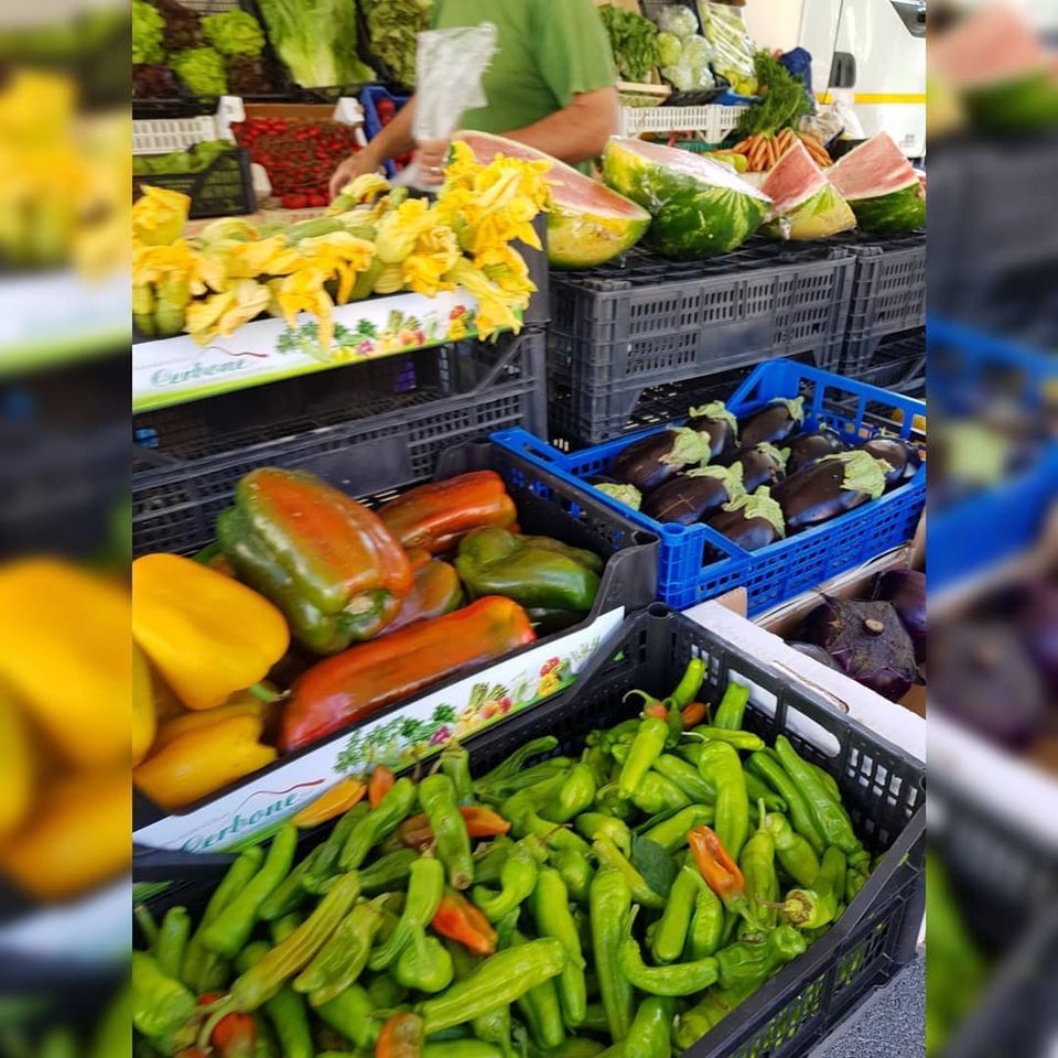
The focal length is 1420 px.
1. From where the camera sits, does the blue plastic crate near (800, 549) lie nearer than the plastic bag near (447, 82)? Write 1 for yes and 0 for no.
1
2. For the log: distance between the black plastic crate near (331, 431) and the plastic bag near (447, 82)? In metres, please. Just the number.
0.693
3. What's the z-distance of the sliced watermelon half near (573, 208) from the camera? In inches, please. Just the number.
79.9
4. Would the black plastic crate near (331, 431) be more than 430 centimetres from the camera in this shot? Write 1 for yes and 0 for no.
0
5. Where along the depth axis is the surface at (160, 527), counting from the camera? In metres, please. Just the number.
1.691
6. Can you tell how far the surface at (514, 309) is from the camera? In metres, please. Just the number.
1.871
